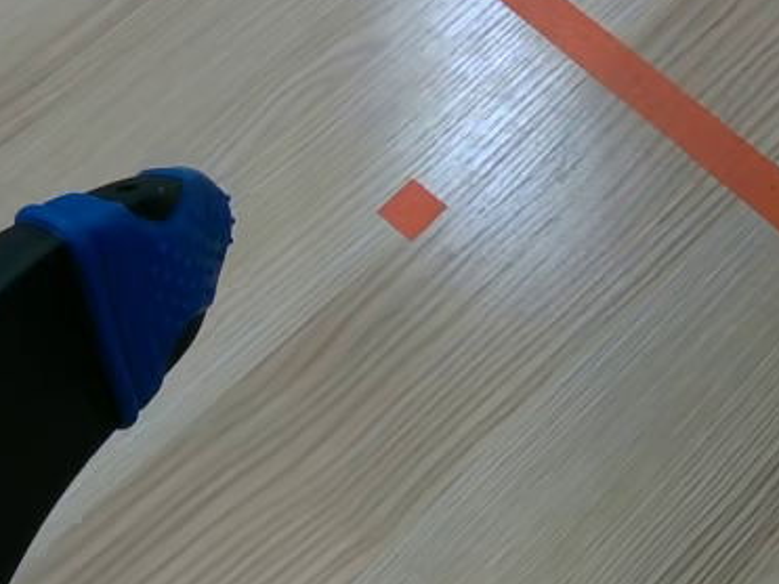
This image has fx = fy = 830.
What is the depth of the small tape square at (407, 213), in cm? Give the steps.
True size: about 2.0 cm
Edges: (394, 228), (429, 192)
Size in the image = sqrt((429 - 394)^2 + (228 - 192)^2) = 50 px
Distance = focal length * true size / size in the image = 830 * 2.0 / 50 = 33.2 cm
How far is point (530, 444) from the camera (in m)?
0.284
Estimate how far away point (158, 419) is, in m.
0.304
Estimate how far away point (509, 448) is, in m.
0.284
